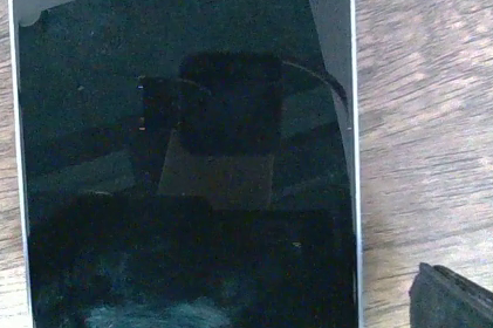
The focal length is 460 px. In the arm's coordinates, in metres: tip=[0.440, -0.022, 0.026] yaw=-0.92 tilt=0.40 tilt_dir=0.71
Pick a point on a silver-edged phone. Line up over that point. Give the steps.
Silver-edged phone: at (185, 198)
Where the gripper would land: (202, 287)
Gap right in the picture: about -0.003 m
Gap up in the picture: about 0.019 m
Picture right, in the arm's axes = (cos(yaw), sin(yaw)) = (cos(-0.92), sin(-0.92)) = (0.606, -0.796)
Picture up, in the arm's axes = (-sin(yaw), cos(yaw)) = (0.796, 0.606)
Move = gap right * picture right + gap up * picture up = -0.003 * (0.606, -0.796) + 0.019 * (0.796, 0.606) = (0.013, 0.014) m
Goal = tip + move = (0.440, -0.022) + (0.013, 0.014) = (0.453, -0.008) m
Length of the move = sqrt(0.013^2 + 0.014^2) = 0.019 m
Lined up before moving (within 0.02 m)? 0.019 < 0.02, so yes
